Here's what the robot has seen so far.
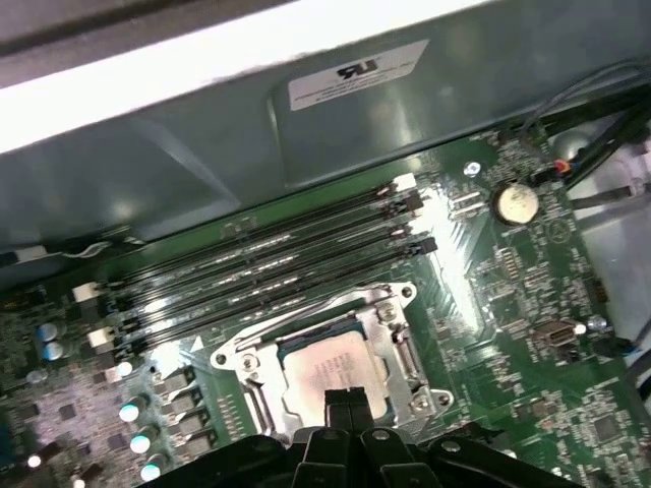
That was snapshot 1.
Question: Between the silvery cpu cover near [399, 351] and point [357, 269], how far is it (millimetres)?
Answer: 43

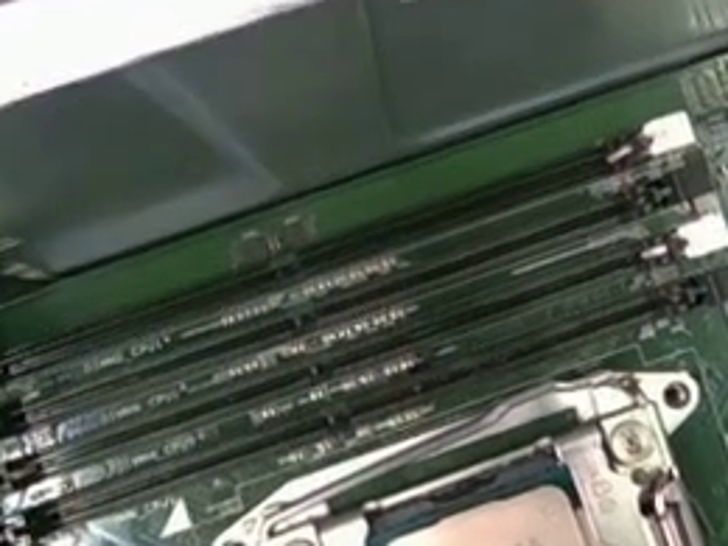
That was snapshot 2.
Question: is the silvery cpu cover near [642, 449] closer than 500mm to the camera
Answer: yes

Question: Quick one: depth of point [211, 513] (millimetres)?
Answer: 224

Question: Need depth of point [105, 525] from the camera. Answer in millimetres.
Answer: 225

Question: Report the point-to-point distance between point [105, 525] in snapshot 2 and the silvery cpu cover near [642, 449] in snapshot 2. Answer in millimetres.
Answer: 107

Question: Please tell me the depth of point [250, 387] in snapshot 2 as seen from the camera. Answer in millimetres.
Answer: 223

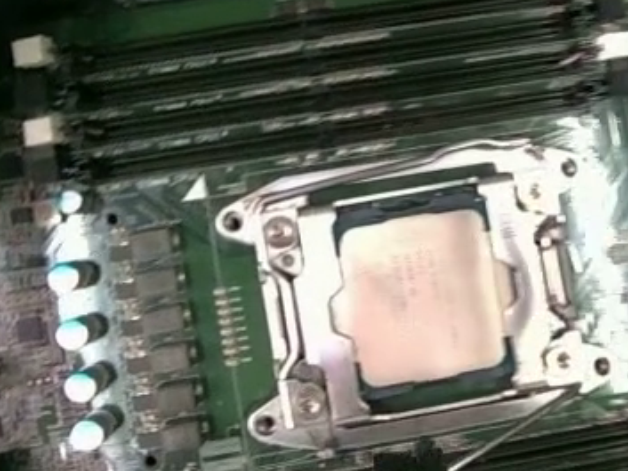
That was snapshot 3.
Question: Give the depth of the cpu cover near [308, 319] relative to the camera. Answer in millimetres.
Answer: 189

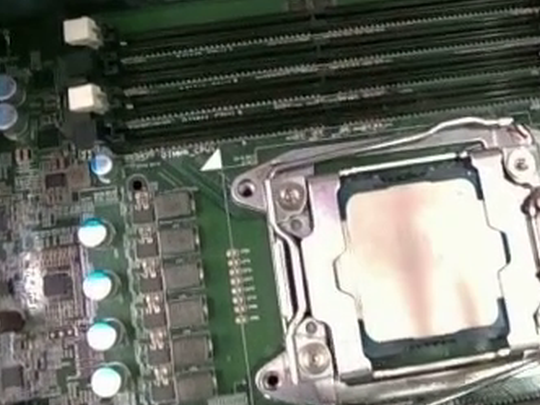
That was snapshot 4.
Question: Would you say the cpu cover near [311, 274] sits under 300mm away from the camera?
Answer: yes

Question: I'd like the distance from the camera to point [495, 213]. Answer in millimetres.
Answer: 185

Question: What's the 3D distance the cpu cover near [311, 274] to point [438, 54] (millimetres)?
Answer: 79

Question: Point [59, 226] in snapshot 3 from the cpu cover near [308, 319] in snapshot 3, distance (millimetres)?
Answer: 72

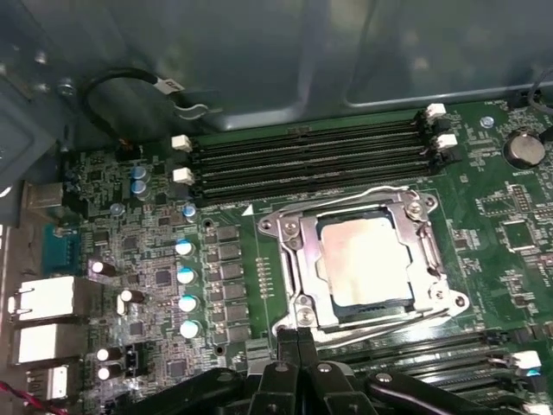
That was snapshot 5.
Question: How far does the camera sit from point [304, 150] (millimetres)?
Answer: 202

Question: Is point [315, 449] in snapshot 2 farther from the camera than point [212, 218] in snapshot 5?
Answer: yes

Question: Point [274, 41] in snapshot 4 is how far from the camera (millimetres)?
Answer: 199

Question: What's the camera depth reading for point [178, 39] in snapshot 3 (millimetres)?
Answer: 191

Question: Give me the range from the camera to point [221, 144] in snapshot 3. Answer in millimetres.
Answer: 192

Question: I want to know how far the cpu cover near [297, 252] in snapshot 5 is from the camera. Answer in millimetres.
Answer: 180

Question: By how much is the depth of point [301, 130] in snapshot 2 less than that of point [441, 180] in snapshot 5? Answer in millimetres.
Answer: 31

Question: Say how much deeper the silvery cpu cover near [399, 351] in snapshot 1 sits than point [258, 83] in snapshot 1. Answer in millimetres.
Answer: 114

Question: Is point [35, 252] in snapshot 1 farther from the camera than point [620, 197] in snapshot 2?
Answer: no

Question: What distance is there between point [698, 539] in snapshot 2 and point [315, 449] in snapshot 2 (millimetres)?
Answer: 78

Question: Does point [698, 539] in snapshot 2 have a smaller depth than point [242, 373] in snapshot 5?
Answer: no

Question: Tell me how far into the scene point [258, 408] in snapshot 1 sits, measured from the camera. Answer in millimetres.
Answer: 187

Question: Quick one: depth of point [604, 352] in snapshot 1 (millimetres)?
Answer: 201

